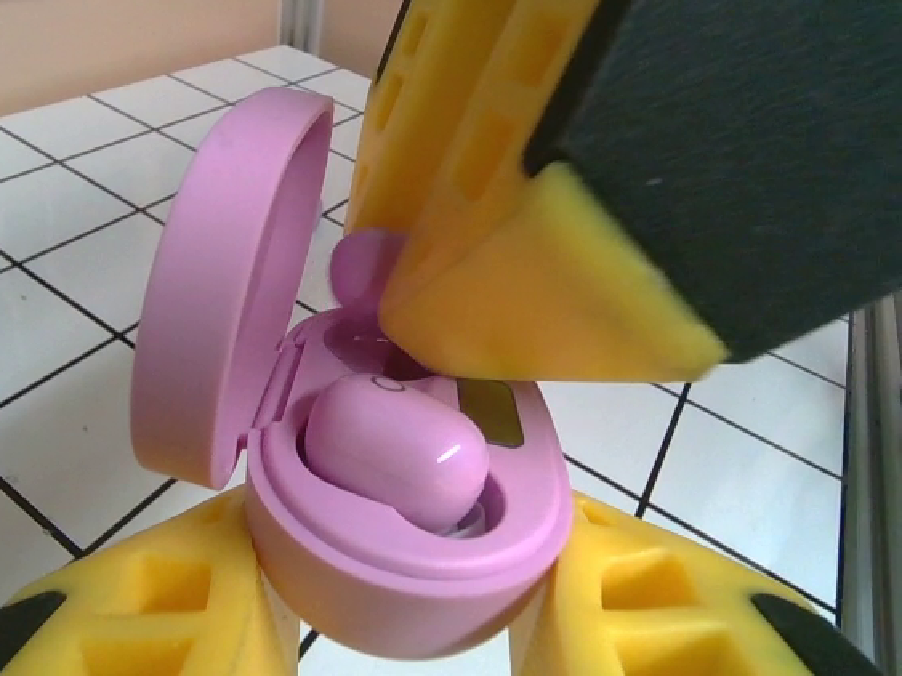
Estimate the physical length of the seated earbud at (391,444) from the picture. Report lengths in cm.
2.1 cm.
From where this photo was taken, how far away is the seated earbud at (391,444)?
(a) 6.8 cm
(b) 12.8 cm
a
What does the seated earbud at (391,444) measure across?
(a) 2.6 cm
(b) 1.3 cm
b
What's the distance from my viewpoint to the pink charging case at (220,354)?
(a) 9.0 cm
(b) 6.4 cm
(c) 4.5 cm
b
